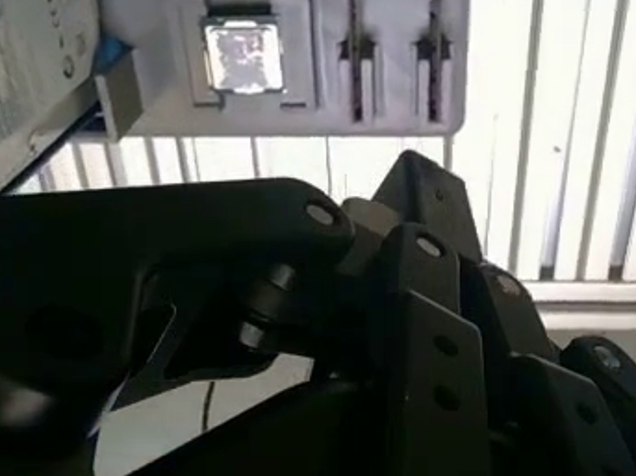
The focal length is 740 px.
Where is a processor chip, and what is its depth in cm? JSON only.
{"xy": [243, 62], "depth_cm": 33.9}
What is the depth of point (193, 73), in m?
0.345
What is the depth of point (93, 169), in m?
0.394
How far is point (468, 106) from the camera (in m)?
0.372
